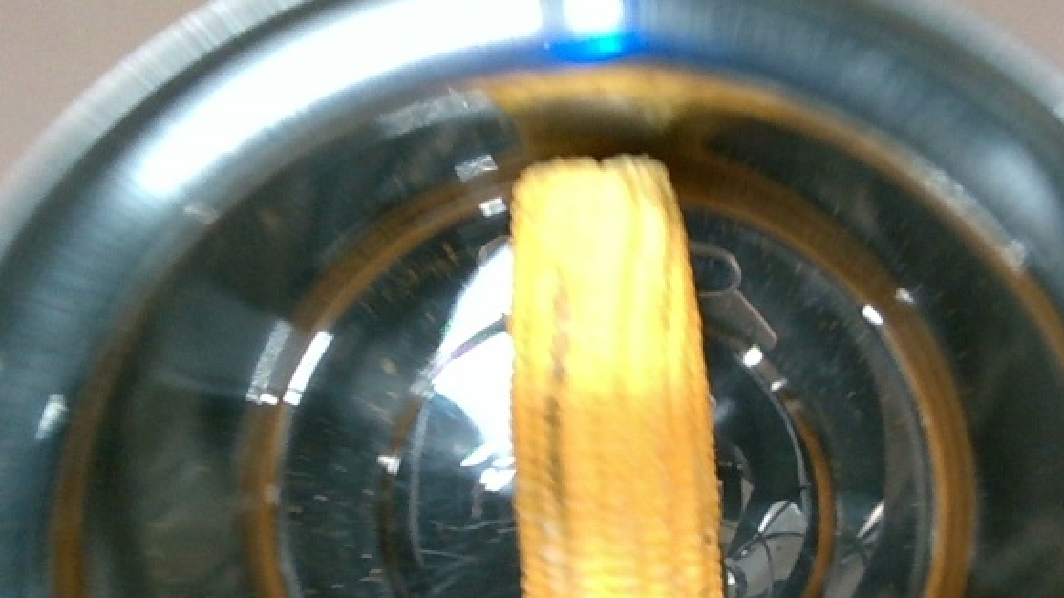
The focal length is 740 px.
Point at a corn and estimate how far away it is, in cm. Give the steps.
Pixel: (617, 509)
Edge pixels: (513, 497), (715, 480)
Size in pixels = sqrt((715 - 513)^2 + (497 - 480)^2) = 203 px
Physical size ≈ 5.0 cm
Distance from the camera = focal length * physical size / size in pixels = 740 * 5.0 / 203 = 18.2 cm
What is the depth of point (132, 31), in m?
0.247
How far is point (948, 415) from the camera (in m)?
0.225
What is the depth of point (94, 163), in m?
0.185
